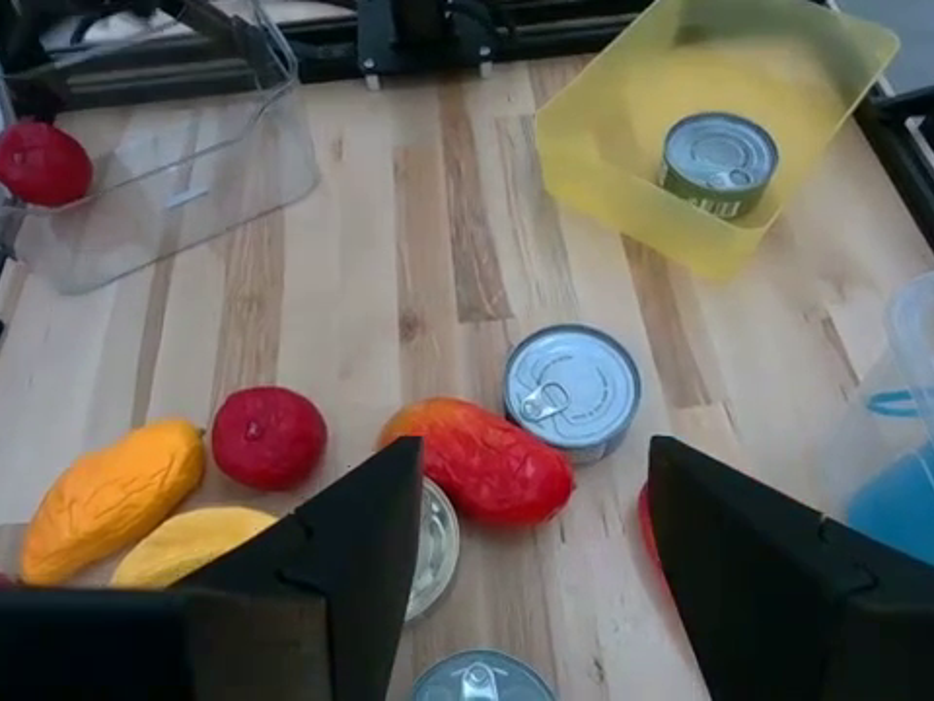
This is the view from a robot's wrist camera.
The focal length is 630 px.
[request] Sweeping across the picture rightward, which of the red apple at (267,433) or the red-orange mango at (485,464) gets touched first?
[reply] The red apple
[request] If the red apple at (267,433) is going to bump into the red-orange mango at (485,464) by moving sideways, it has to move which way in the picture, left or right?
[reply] Right
